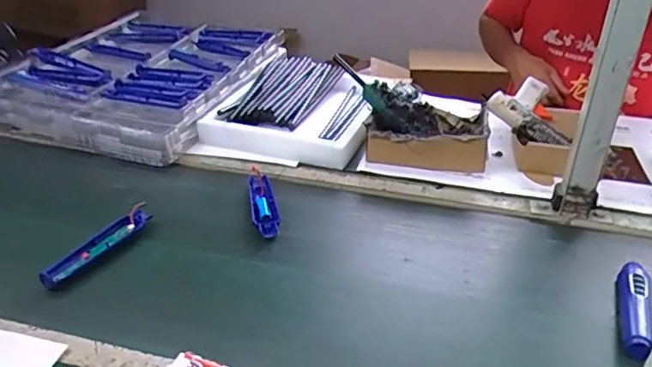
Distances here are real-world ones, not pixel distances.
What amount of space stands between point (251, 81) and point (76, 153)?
371mm

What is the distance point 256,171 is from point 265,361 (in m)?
0.374

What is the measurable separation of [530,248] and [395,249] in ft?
0.662

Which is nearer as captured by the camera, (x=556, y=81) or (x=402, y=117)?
(x=402, y=117)

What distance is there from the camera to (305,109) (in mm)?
1102

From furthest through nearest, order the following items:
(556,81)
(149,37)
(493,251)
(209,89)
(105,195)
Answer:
(149,37), (556,81), (209,89), (105,195), (493,251)

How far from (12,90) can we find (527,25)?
1.110 m

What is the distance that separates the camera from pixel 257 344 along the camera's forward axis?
637mm

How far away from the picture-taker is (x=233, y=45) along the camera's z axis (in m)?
1.303

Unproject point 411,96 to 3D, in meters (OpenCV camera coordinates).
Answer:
(0.164, -0.167, 1.049)

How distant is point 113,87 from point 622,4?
34.31 inches

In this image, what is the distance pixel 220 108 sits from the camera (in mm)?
1052

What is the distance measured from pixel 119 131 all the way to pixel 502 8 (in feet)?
3.060

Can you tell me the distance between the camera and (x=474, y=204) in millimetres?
871

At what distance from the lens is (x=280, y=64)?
1.237 meters

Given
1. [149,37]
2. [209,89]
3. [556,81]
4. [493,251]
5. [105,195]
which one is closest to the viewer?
[493,251]

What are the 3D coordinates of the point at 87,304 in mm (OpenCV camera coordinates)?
(-297, 151, 683)

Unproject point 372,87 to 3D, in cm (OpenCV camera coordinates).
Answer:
(8.4, -17.3, 98.8)

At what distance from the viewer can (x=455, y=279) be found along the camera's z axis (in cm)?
71.1

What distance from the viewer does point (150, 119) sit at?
38.62 inches

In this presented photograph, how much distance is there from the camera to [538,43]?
1.310m

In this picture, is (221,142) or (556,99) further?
(556,99)

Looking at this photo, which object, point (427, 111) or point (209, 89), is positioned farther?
point (209, 89)
